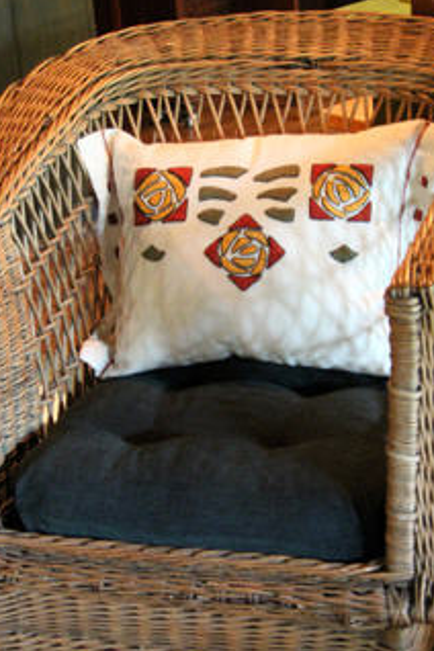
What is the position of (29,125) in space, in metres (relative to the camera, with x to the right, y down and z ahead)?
(-0.23, -0.25, 1.74)

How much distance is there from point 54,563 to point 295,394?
390 mm

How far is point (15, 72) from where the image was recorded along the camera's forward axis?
3.17 meters

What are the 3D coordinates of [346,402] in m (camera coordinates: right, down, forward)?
(0.15, 0.09, 1.67)

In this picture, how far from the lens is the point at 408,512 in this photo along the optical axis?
1414mm

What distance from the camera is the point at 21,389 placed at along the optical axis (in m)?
1.71

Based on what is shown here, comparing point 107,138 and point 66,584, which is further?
point 107,138

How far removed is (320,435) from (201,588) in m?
0.23

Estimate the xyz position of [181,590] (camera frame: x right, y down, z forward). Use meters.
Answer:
(-0.04, 0.29, 1.51)

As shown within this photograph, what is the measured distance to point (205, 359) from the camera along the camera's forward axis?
1.80 metres

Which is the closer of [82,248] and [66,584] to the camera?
[66,584]

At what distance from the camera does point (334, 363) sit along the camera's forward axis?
68.8 inches

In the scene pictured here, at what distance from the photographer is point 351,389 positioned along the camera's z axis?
5.62 ft

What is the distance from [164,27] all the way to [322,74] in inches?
11.0

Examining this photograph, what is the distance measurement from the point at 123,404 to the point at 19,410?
0.42 feet

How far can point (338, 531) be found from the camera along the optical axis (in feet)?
4.78

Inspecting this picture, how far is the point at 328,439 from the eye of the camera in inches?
62.5

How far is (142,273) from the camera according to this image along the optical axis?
1.79 meters

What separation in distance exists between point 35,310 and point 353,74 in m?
0.53

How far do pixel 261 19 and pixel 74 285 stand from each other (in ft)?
1.58

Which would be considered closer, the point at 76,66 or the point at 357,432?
the point at 357,432
